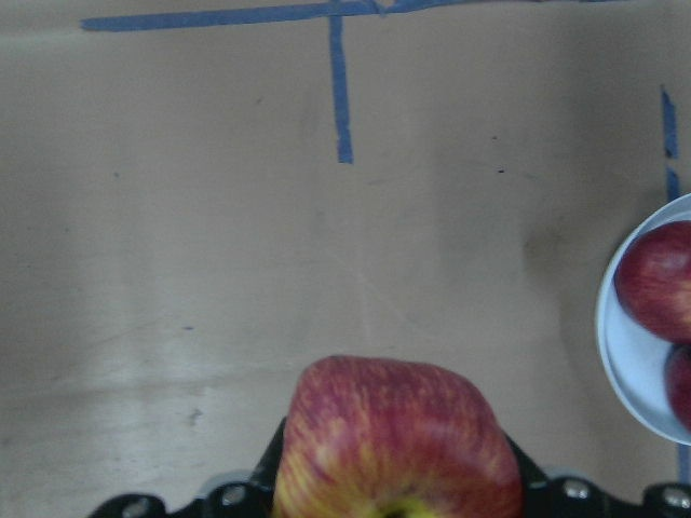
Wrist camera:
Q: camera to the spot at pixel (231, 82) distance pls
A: 33.5 cm.
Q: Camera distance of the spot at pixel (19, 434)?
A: 33.2 cm.
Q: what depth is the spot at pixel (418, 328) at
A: 35.2 cm.
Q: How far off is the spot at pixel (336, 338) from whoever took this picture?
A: 34.7 cm.
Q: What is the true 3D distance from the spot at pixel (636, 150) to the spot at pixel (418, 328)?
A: 20.2 cm.
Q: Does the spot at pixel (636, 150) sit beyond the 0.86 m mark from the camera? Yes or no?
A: No.
